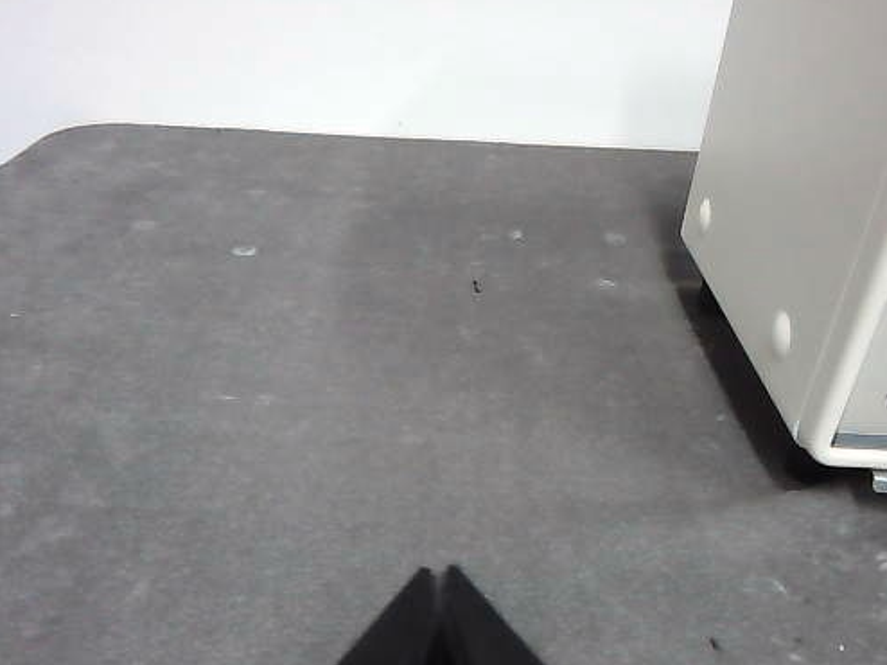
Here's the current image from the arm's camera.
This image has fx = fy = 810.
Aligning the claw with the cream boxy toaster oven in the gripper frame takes 5.3 inches right and 1.1 inches up.
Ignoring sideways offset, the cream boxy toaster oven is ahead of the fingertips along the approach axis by 6.9 inches.
